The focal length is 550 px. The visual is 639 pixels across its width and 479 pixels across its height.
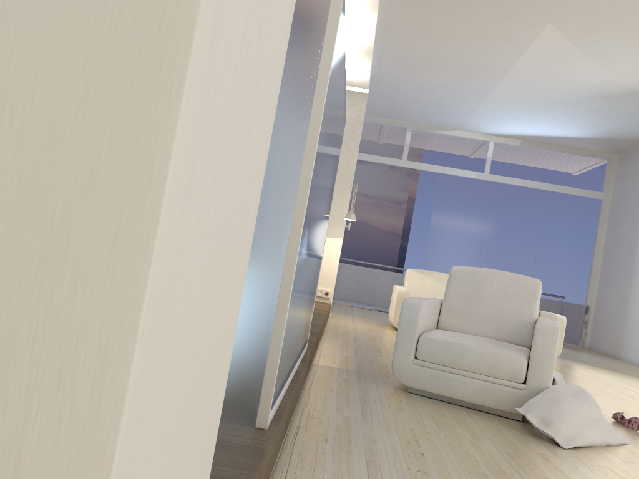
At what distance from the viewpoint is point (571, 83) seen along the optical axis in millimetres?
7252

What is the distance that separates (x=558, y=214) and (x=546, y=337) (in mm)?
7788

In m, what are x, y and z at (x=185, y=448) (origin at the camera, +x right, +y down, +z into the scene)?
(-0.13, 0.20, 0.54)

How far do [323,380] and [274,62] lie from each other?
288 centimetres

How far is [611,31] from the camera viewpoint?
575cm

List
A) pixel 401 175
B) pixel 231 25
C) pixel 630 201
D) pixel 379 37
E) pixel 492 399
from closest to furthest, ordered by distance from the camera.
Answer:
pixel 231 25 → pixel 492 399 → pixel 379 37 → pixel 630 201 → pixel 401 175

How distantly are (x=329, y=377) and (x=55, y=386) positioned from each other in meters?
3.17

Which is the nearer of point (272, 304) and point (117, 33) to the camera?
point (117, 33)

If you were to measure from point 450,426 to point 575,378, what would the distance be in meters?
3.32

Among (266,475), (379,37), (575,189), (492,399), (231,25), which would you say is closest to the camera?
(231,25)

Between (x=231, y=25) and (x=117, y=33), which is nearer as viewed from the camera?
(x=117, y=33)

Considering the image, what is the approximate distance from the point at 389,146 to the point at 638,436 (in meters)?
14.6

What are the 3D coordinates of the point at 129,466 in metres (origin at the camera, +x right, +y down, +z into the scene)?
(-0.13, 0.16, 0.39)

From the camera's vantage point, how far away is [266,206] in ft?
5.61

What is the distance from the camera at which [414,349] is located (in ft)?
11.1

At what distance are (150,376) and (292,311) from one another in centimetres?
150

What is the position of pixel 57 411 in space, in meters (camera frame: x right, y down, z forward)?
(-0.17, 0.11, 0.36)

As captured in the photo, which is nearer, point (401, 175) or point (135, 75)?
point (135, 75)

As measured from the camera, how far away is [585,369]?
21.3 ft

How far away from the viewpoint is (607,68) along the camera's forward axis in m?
6.62

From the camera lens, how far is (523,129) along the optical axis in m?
9.57

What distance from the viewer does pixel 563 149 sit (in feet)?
33.5

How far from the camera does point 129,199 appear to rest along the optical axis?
367mm
